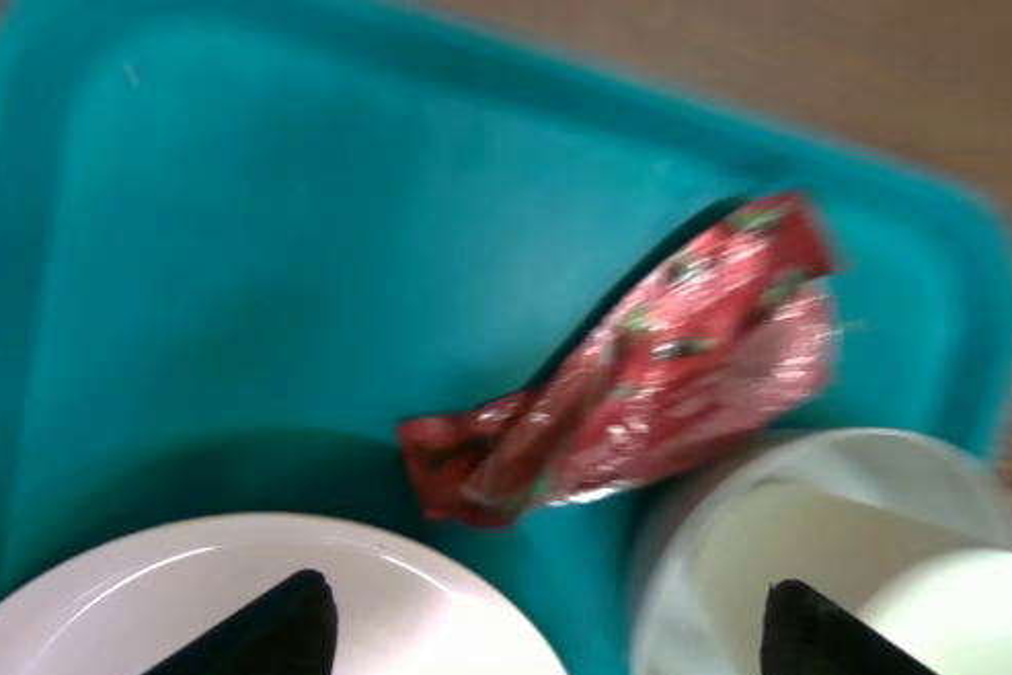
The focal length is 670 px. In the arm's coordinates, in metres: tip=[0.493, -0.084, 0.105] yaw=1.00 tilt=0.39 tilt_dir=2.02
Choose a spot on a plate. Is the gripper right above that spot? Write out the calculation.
Plate: at (448, 669)
Spot straight below the gripper: (478, 448)
Error right in the image ≈ -0.009 m
Error up in the image ≈ -0.073 m
Image right, in the arm's axes = (cos(yaw), sin(yaw)) = (cos(1.00), sin(1.00)) = (0.540, 0.841)
Image up, in the arm's axes = (-sin(yaw), cos(yaw)) = (-0.841, 0.540)
Move = error right * image right + error up * image up = -0.009 * (0.540, 0.841) + (-0.073) * (-0.841, 0.540) = (0.057, -0.047) m
New position = tip + move = (0.493, -0.084) + (0.057, -0.047) = (0.550, -0.131) m
Distance to move = sqrt(0.057^2 + (-0.047)^2) = 0.074 m
Lined up (within 0.02 m)? 0.074 >= 0.02, so no
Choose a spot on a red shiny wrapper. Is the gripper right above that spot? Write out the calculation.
Red shiny wrapper: at (703, 358)
Spot straight below the gripper: (478, 448)
Error right in the image ≈ 0.059 m
Error up in the image ≈ 0.026 m
Image right, in the arm's axes = (cos(yaw), sin(yaw)) = (cos(1.00), sin(1.00)) = (0.540, 0.841)
Image up, in the arm's axes = (-sin(yaw), cos(yaw)) = (-0.841, 0.540)
Move = error right * image right + error up * image up = 0.059 * (0.540, 0.841) + 0.026 * (-0.841, 0.540) = (0.010, 0.064) m
New position = tip + move = (0.493, -0.084) + (0.010, 0.064) = (0.503, -0.020) m
Distance to move = sqrt(0.010^2 + 0.064^2) = 0.065 m
Lined up (within 0.02 m)? 0.065 >= 0.02, so no
